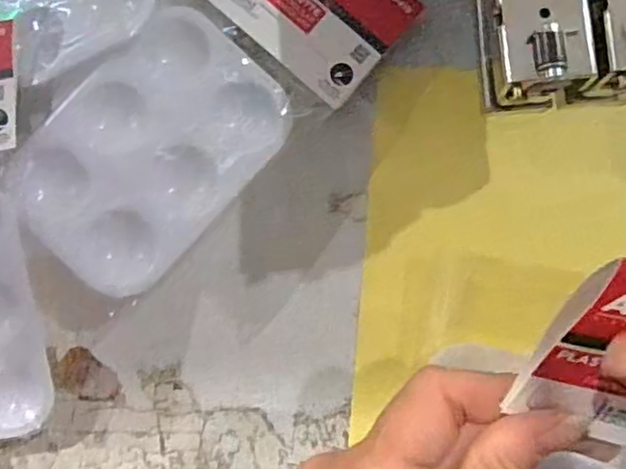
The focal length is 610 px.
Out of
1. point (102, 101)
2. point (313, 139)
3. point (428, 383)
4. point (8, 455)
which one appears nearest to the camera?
point (428, 383)

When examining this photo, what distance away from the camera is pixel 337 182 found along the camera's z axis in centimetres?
30.0

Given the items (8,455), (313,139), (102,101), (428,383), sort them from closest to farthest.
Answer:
(428,383)
(102,101)
(313,139)
(8,455)

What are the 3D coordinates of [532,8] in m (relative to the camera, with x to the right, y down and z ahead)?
(0.065, -0.067, 0.174)

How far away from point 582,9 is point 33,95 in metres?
0.227

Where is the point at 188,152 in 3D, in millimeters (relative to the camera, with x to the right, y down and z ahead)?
(-57, -38, 276)

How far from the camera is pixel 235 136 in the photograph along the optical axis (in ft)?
0.904

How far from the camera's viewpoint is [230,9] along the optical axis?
0.272 m

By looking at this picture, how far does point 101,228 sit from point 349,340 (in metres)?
0.129

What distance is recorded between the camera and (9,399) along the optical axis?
294 millimetres

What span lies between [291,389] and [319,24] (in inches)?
6.97

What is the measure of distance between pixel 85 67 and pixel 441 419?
209mm

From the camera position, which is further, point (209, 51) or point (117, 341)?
point (117, 341)

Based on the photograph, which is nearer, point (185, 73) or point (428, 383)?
point (428, 383)

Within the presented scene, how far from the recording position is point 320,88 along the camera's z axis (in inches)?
10.82

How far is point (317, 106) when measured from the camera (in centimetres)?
27.6

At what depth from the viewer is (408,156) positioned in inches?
11.46

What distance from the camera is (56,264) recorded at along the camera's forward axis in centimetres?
27.8

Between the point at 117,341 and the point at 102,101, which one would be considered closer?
the point at 102,101

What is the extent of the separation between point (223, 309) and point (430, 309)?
103 mm

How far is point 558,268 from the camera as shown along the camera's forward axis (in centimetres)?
28.9

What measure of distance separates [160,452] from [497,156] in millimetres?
222

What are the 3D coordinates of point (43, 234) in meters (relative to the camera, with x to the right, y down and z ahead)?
(-0.121, -0.001, 0.276)
